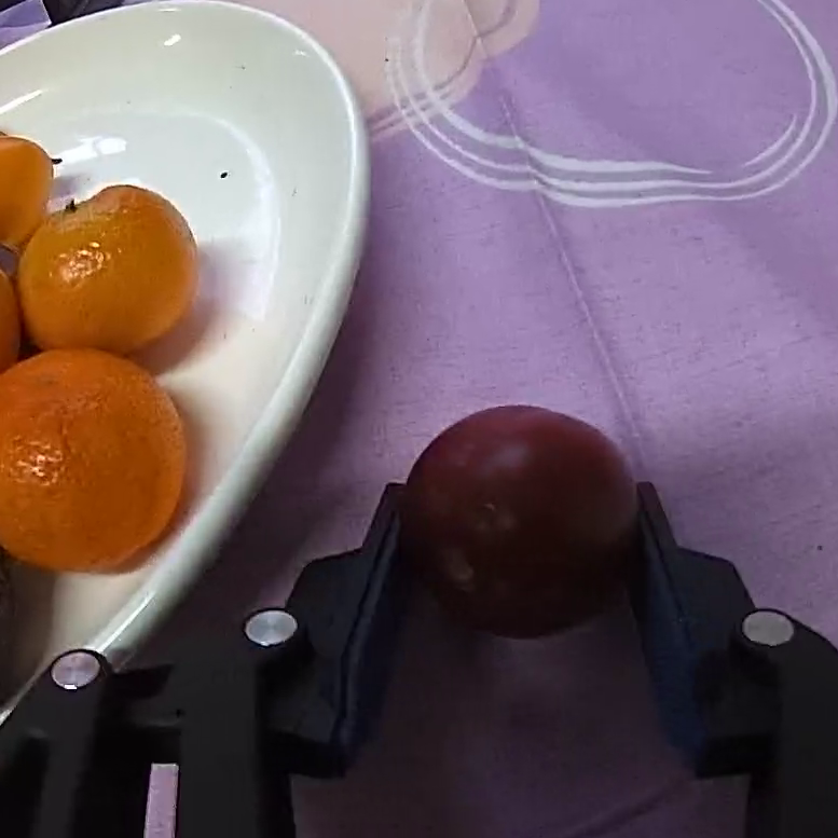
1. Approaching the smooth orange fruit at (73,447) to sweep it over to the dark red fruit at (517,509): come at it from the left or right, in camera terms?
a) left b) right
a
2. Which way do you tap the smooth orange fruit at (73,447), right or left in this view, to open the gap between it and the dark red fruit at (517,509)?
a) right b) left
b
